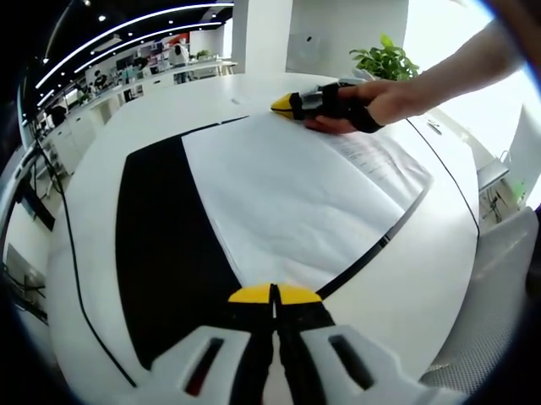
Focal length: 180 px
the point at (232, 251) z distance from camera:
14 cm
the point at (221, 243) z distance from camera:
14 cm
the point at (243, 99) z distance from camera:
42 cm
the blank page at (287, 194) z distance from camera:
18 cm
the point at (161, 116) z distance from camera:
35 cm
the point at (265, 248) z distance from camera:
14 cm
